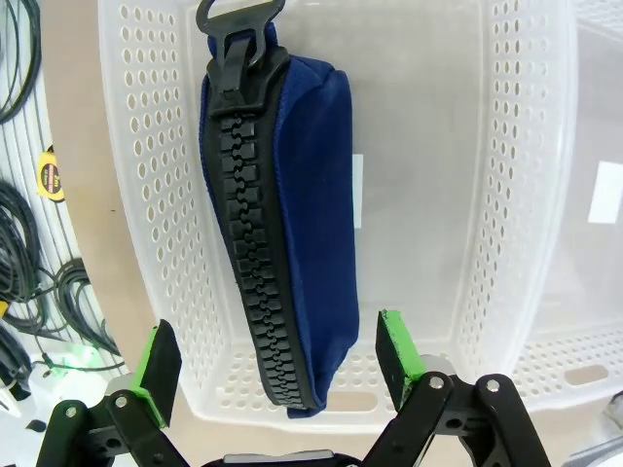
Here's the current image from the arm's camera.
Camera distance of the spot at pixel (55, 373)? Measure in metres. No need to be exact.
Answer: I'd say 0.41 m.
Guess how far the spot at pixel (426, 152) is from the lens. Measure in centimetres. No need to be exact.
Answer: 19 cm, roughly.
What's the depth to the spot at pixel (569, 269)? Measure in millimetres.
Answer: The camera is 198 mm from the spot at pixel (569, 269).
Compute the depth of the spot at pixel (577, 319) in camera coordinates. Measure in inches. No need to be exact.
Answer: Maybe 8 in.
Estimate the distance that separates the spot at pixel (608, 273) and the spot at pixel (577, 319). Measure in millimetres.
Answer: They're about 43 mm apart.
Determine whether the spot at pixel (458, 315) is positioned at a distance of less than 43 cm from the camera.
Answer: Yes.
